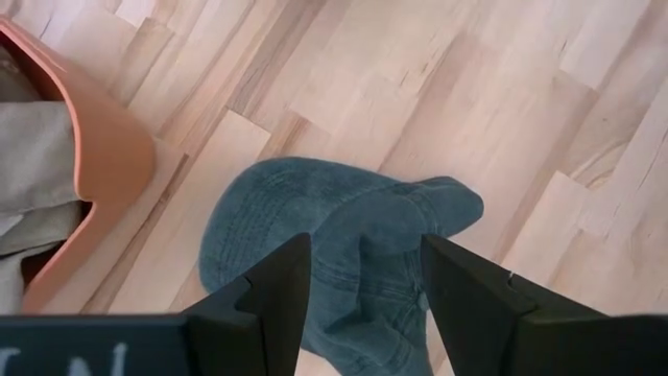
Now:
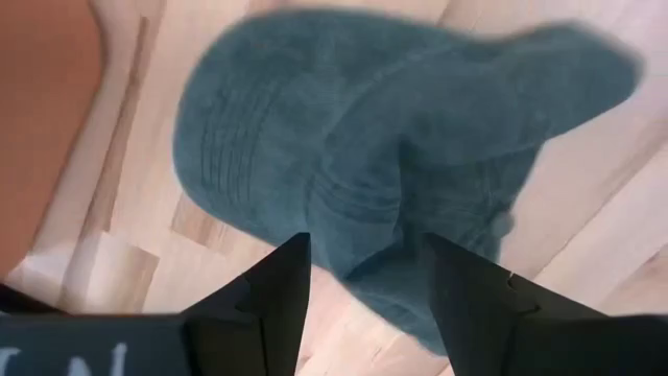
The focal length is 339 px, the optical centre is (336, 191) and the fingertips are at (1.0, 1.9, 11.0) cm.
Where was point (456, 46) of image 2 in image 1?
[388, 185]
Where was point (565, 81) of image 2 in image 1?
[448, 206]
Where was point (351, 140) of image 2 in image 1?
[329, 236]
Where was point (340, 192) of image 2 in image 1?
[324, 268]
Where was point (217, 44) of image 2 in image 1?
[242, 175]
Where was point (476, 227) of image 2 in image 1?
[408, 303]
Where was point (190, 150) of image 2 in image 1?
[215, 242]
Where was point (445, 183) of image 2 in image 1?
[386, 271]
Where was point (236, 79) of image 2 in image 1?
[255, 197]
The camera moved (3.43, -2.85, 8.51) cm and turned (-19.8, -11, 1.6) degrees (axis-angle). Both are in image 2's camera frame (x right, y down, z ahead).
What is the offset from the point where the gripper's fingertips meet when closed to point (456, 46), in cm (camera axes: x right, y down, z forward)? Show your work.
Same point in image 1: (388, 185)
Lens distortion: small
With the camera's turn undone = (388, 185) rotated by (19.8, 11, -1.6) degrees = (463, 55)
Shift in y = 55 - 46 = 9 px, too small to triangulate
Estimated depth ≈ 15.3 cm
Right of the camera = (x - centre x) · depth / focal length = (456 - 336) · 15.3 / 339 = 5.4 cm
Down from the camera = (y - centre y) · depth / focal length = (46 - 191) · 15.3 / 339 = -6.5 cm
Offset = (right, down, depth) - fingertips = (5.4, -6.5, 15.3) - (1.0, 1.9, 11.0) = (4.4, -8.4, 4.3) cm
Is that point where the fingertips would close? no
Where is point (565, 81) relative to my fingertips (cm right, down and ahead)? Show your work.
Same point in image 1: (448, 206)
Lens distortion: small, but the shift is too small to rely on once the turn is undone
Estimated depth ≈ 13.5 cm
Right of the camera = (x - centre x) · depth / focal length = (565 - 336) · 13.5 / 339 = 9.1 cm
Down from the camera = (y - centre y) · depth / focal length = (81 - 191) · 13.5 / 339 = -4.4 cm
Offset = (right, down, depth) - fingertips = (9.1, -4.4, 13.5) - (1.0, 1.9, 11.0) = (8.1, -6.3, 2.5) cm
Is that point where the fingertips would close? no
